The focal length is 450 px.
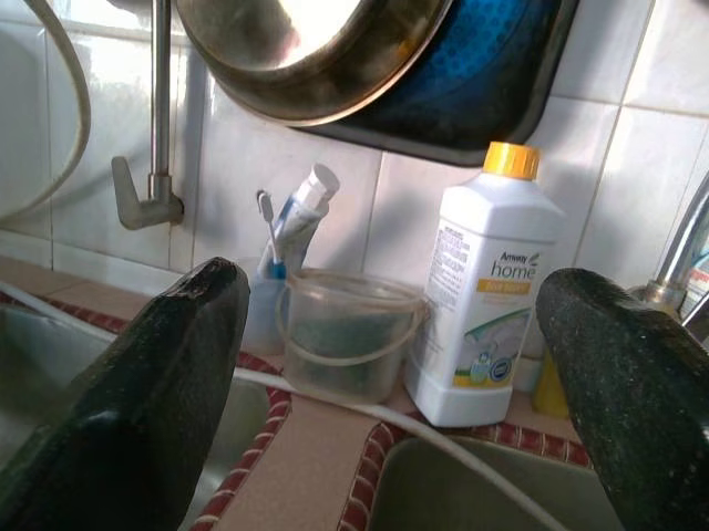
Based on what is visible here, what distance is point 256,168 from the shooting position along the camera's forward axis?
45.8 cm

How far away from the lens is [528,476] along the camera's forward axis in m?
0.364

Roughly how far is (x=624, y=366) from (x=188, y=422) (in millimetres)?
69

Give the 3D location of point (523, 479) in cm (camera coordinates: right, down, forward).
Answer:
(14.0, 18.5, 36.5)

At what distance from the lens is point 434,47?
34.1 centimetres

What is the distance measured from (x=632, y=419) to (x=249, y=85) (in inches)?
14.83

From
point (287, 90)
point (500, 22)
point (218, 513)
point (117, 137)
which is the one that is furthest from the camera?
point (117, 137)

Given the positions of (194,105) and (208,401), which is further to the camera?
(194,105)

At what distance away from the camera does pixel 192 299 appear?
76mm

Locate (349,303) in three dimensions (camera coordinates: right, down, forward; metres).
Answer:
(-0.004, 0.037, 0.348)

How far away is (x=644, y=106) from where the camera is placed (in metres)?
0.370

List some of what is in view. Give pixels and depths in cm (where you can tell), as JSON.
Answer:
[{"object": "pan", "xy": [322, 55], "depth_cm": 33.2}, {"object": "white detergent bottle", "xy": [487, 298], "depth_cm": 33.4}, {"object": "clear plastic tub", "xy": [348, 331]}]

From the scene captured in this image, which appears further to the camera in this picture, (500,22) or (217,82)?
(217,82)

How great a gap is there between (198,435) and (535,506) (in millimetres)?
376

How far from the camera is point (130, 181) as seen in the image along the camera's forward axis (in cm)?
41.6

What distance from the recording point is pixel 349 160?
0.435 metres

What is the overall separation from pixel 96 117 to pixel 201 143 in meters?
0.128

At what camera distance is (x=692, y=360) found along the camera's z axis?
0.063 metres
